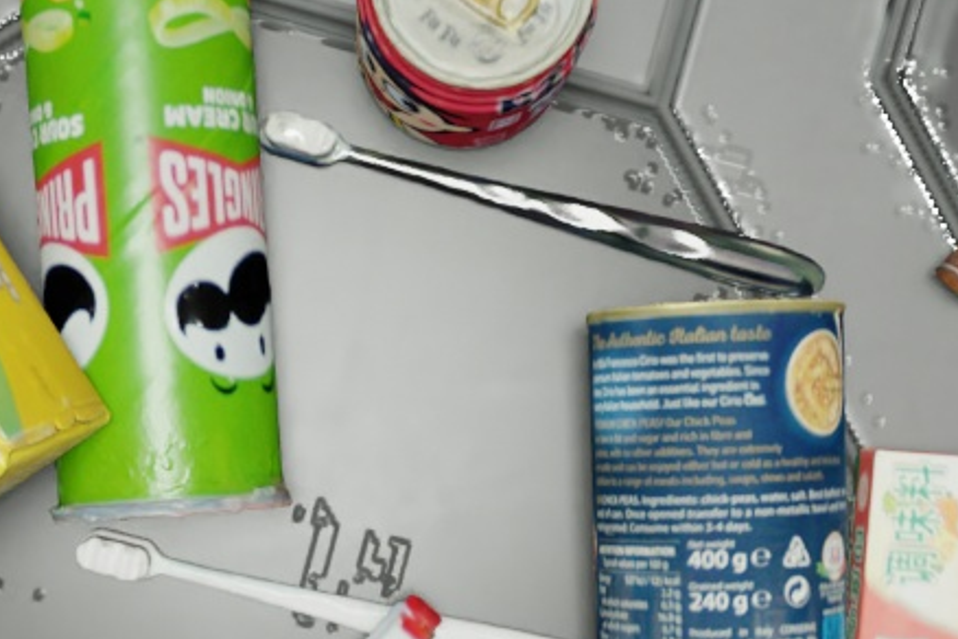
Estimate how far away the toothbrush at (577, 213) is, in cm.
61.6
